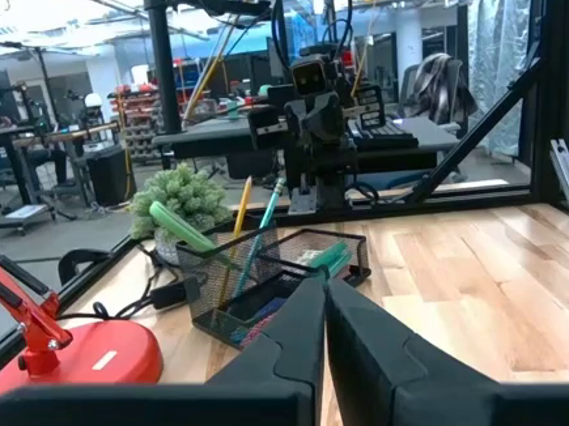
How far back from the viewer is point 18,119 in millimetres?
3732

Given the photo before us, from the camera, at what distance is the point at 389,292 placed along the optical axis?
0.448 metres

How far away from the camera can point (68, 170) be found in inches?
147.77

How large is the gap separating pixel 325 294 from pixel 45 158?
410.5cm

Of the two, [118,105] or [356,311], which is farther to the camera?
[118,105]

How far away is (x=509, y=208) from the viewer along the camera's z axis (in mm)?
639

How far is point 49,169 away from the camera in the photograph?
3.748 metres

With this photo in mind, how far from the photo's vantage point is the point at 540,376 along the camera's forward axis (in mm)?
322

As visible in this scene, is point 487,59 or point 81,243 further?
point 487,59

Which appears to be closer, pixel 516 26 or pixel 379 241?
pixel 379 241

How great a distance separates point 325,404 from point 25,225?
3.508 m

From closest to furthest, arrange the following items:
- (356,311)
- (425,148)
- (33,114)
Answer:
(356,311)
(425,148)
(33,114)

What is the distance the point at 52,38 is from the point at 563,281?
4.646 metres

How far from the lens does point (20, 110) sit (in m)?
3.741

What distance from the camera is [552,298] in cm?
40.8

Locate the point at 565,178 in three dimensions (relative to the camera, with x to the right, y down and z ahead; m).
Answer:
(0.413, -0.051, 0.619)

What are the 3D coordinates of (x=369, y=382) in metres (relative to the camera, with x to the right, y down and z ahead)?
(0.014, 0.027, 0.068)

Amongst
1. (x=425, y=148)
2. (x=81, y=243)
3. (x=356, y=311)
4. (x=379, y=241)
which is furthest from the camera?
(x=81, y=243)

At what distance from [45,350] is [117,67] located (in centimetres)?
435.7

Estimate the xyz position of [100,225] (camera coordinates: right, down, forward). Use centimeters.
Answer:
(-131.5, 8.9, 300.5)

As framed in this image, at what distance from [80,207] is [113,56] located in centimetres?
163.7

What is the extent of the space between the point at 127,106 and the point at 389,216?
3.822 m

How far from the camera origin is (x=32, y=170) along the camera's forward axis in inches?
141.16
